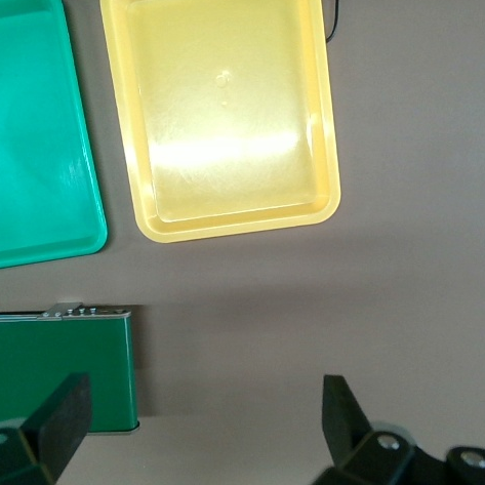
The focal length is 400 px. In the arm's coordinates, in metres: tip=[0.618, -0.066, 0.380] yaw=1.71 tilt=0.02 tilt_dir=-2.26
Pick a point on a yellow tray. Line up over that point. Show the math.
Yellow tray: pixel (220, 79)
Going straight down, the gripper lands at: (230, 257)
Gap right in the picture ≈ -0.009 m
Gap up in the picture ≈ 0.231 m
Picture right, in the arm's axes = (cos(yaw), sin(yaw)) = (cos(1.71), sin(1.71)) = (-0.139, 0.990)
Picture up, in the arm's axes = (-sin(yaw), cos(yaw)) = (-0.990, -0.139)
Move = gap right · picture right + gap up · picture up = -0.009 · (-0.139, 0.990) + 0.231 · (-0.990, -0.139) = (-0.227, -0.041) m
Goal = tip + move = (0.618, -0.066) + (-0.227, -0.041) = (0.391, -0.107) m
Length of the move = √((-0.227)² + (-0.041)²) = 0.231 m
Lined up to begin with (within 0.02 m)? 0.231 ≥ 0.02, so no
